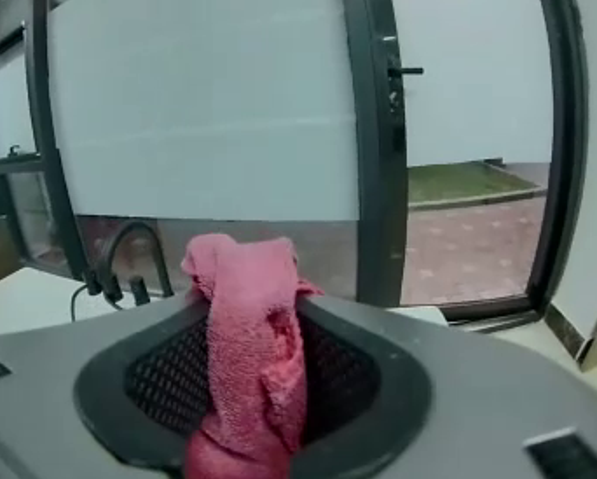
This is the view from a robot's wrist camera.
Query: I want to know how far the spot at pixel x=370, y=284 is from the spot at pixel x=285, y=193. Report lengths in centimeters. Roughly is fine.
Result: 52
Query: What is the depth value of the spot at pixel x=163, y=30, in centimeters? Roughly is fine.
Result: 73
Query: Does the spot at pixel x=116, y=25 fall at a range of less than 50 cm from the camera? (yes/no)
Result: no
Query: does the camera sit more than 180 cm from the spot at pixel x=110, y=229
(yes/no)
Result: no
